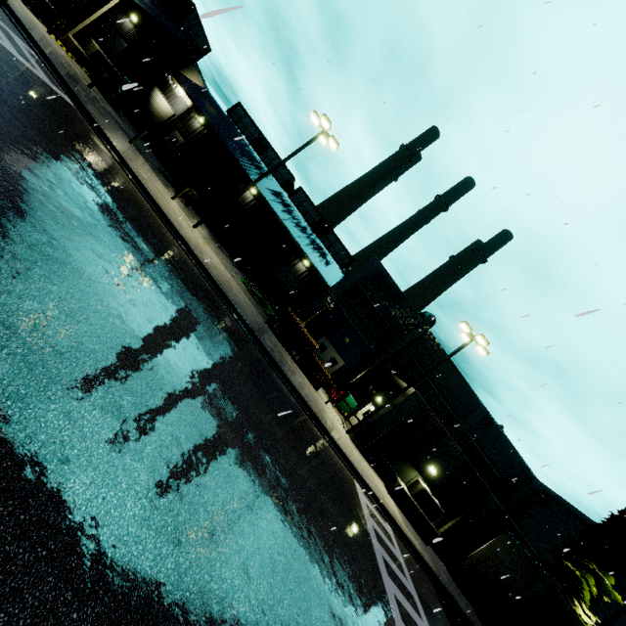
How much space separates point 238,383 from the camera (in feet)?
29.2

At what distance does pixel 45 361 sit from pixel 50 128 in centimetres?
902

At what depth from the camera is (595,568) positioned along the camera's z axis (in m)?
22.1

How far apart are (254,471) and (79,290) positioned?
467 centimetres

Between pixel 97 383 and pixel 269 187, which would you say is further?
pixel 269 187

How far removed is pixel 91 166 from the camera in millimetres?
10008

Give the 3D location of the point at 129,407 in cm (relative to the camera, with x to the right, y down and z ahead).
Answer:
(-259, 133, 441)

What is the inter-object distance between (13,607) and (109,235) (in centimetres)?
743

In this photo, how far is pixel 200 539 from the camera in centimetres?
398

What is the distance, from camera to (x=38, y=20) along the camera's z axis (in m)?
18.2

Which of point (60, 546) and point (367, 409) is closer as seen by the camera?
point (60, 546)

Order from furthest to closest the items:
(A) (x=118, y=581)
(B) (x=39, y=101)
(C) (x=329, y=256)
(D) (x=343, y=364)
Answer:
1. (C) (x=329, y=256)
2. (D) (x=343, y=364)
3. (B) (x=39, y=101)
4. (A) (x=118, y=581)

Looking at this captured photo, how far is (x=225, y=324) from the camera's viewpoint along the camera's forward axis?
1192 centimetres

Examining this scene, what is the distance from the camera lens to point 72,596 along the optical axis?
2471mm

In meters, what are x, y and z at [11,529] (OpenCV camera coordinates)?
(-2.32, 1.66, 2.40)

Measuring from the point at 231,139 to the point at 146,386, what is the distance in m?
30.7

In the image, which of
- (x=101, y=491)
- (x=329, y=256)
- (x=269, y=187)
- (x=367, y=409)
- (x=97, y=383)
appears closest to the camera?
(x=101, y=491)

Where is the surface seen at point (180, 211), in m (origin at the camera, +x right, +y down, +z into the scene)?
(-7.78, -5.94, 18.38)

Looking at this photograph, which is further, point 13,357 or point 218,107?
point 218,107

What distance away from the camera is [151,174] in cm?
1777

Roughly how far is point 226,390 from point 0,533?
5.52 meters

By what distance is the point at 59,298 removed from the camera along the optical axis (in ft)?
15.1

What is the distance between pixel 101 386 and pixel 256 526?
3368 mm
